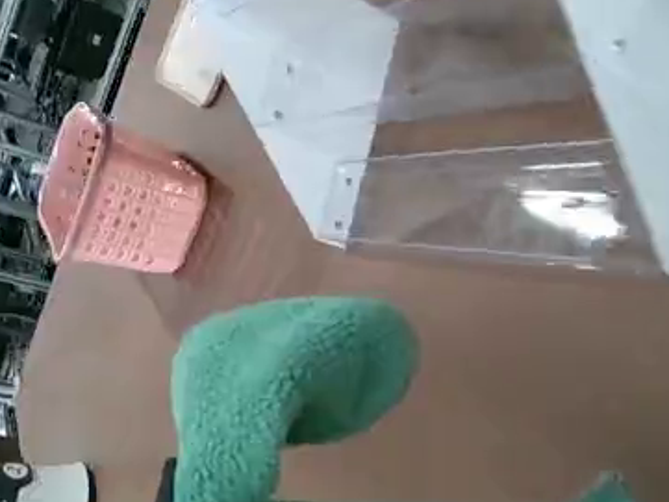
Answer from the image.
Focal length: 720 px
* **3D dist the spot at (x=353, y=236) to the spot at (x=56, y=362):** 97.1 centimetres
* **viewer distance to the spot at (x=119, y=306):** 119.6 centimetres
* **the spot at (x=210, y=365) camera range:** 13.5 centimetres
